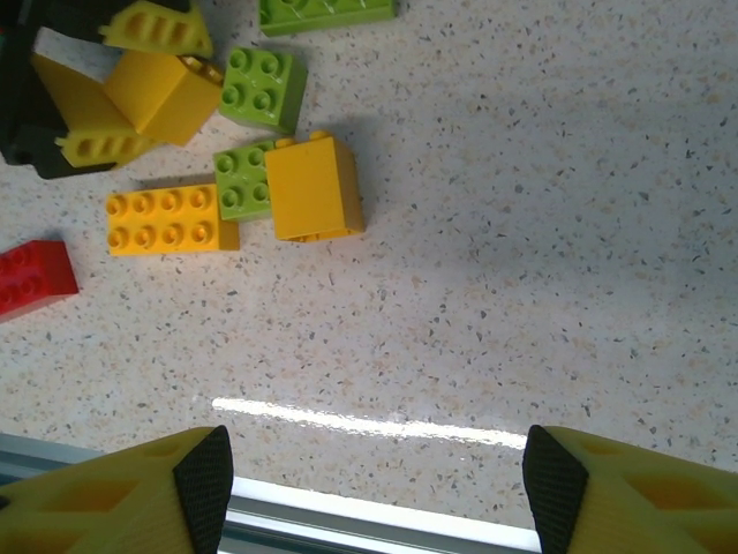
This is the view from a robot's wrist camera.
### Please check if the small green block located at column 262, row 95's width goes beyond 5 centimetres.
no

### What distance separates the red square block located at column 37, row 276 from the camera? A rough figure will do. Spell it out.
twenty-four centimetres

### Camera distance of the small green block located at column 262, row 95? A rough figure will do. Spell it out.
twenty centimetres

